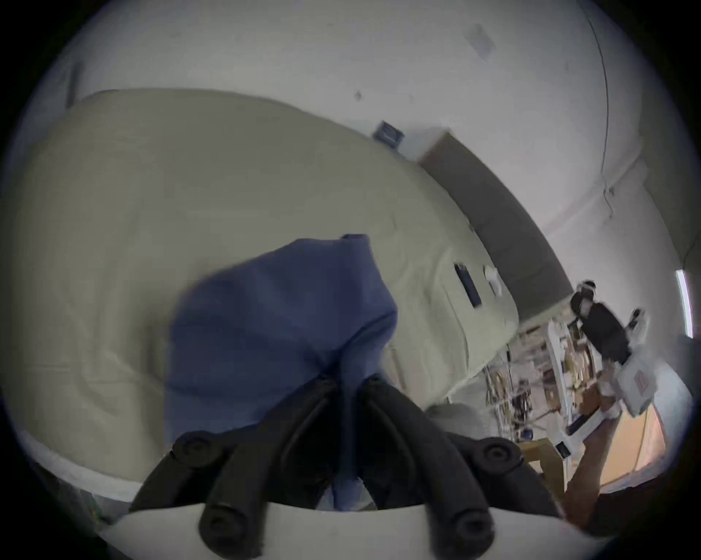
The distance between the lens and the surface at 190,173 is 24.9 cm.
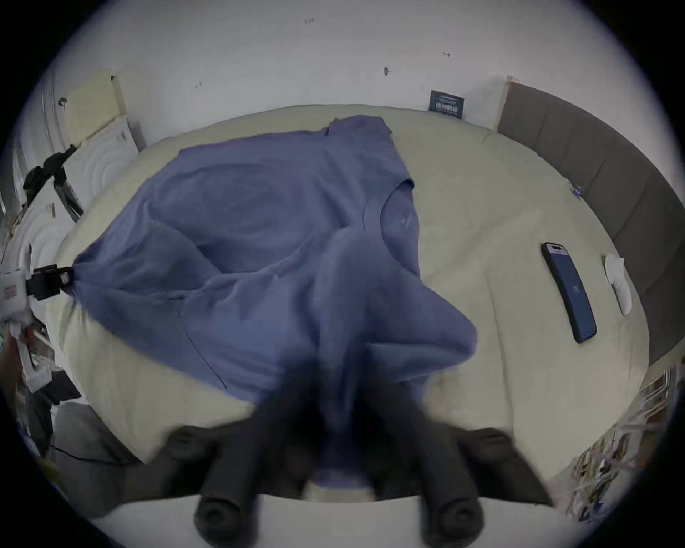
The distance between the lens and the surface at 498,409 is 10.4 cm.
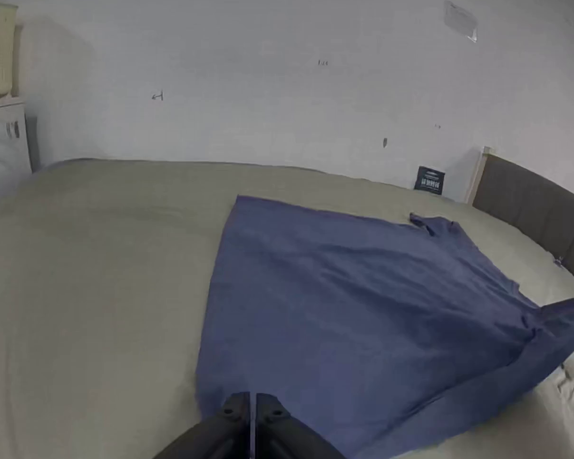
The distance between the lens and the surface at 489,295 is 41.6 cm.
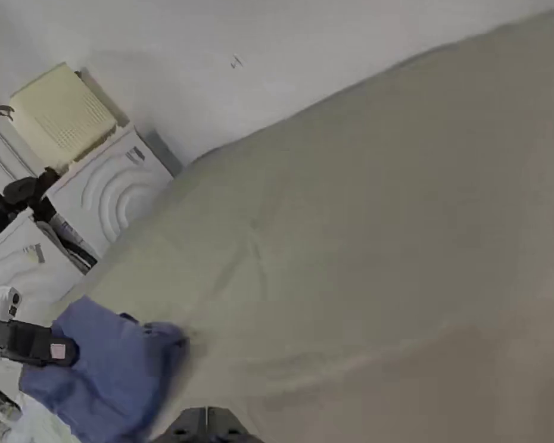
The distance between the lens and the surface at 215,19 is 111.1 cm.
